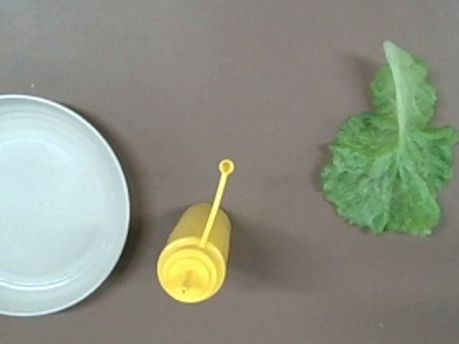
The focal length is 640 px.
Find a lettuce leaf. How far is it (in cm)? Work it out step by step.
Pixel: (387, 169)
Endpoints: (361, 227), (434, 89)
Size in pixels = sqrt((434 - 361)^2 + (227 - 89)^2) = 156 px
Real size ≈ 13.7 cm
Distance from the camera = focal length * real size / size in pixels = 640 * 13.7 / 156 = 56.2 cm
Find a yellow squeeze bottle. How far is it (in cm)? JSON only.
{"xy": [190, 264], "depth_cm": 43.1}
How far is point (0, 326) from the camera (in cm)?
59.5
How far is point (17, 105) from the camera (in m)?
0.555
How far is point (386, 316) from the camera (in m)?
0.591
